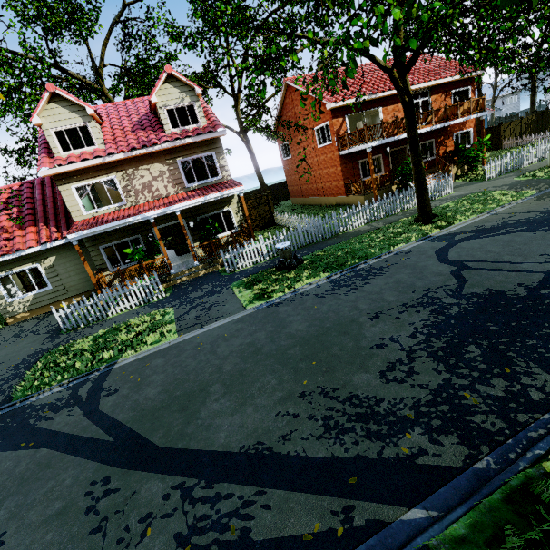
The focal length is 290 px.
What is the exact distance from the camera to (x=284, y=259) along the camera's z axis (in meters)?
12.0

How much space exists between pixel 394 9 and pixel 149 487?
714 centimetres

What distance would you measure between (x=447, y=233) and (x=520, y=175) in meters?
9.95

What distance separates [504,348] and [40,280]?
22.1m

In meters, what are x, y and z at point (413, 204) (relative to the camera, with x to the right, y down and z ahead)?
(7.73, -3.94, 16.21)

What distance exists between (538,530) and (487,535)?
456 mm

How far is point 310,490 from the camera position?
382cm

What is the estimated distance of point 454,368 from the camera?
16.6ft

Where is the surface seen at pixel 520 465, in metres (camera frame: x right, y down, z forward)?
(2.91, 2.26, 3.49)

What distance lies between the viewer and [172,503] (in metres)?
4.13

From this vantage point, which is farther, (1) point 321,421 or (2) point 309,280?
(2) point 309,280

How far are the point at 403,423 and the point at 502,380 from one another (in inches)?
69.6

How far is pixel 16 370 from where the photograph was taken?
9.48 metres

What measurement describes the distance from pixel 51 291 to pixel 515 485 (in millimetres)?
18473

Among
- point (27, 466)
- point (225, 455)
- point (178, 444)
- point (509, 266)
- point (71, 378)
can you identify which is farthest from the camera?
point (71, 378)

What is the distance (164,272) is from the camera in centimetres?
1411

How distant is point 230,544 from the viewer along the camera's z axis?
349 cm

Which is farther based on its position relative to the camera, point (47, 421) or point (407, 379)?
point (47, 421)

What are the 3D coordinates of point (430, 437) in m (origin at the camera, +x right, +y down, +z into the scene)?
(2.15, 2.25, 4.06)

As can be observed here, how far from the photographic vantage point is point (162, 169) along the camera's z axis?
48.1ft

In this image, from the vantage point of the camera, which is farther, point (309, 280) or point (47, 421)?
point (309, 280)

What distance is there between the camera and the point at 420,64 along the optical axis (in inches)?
897

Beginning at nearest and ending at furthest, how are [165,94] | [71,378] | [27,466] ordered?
[27,466] < [71,378] < [165,94]
